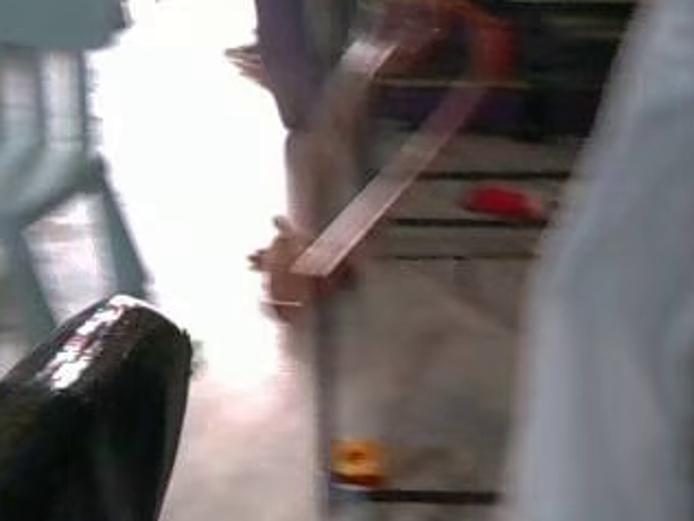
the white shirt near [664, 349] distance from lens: 57.5 centimetres
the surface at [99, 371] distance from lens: 8.0 centimetres
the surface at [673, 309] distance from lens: 56.6 centimetres
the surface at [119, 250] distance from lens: 147.6 centimetres
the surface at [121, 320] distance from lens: 9.2 centimetres
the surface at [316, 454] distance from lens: 117.7 centimetres
